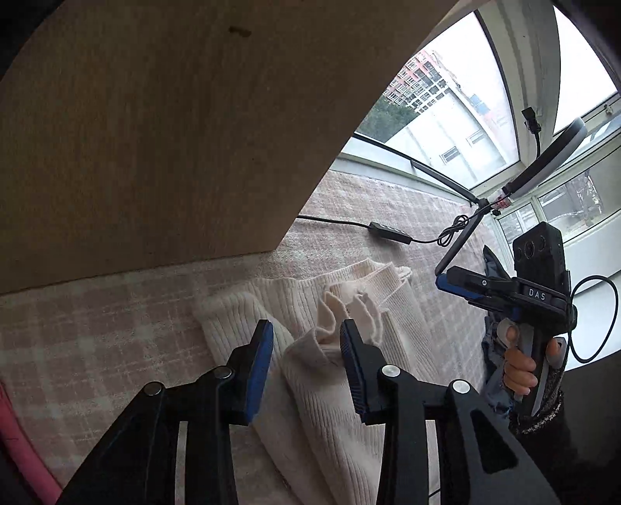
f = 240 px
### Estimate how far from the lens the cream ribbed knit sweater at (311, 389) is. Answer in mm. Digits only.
154

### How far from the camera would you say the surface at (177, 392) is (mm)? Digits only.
65

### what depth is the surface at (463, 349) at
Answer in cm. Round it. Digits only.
38

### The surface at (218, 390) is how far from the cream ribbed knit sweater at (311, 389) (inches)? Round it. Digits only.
4

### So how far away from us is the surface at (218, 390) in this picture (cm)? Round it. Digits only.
7

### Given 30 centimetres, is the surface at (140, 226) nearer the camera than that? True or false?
True.

